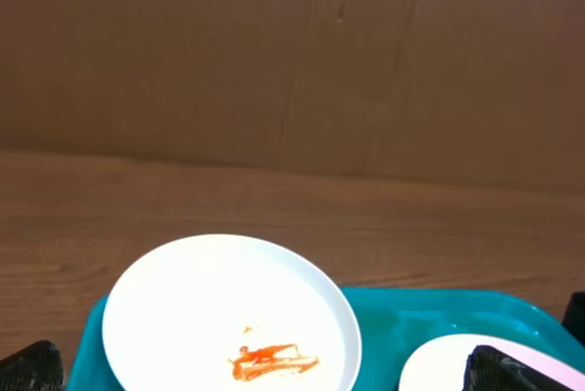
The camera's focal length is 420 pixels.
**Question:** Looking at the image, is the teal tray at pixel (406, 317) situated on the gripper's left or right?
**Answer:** Looks like right.

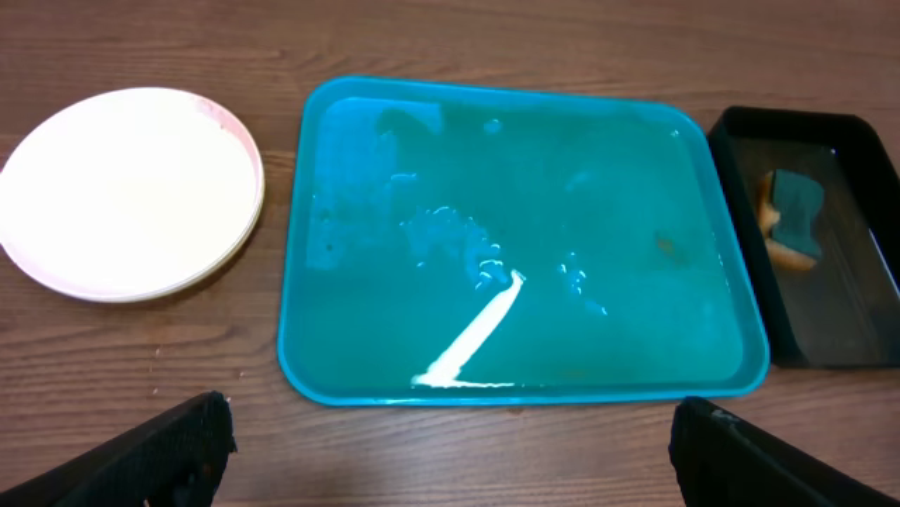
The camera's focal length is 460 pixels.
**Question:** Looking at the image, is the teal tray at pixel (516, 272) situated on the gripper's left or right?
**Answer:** Looks like right.

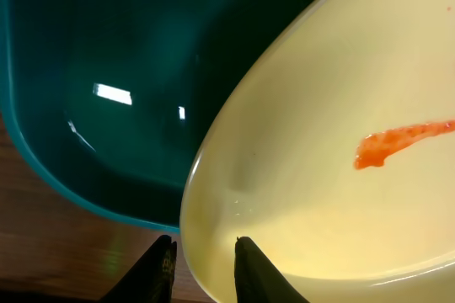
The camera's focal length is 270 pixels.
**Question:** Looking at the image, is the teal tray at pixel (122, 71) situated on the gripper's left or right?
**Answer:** Looks like left.

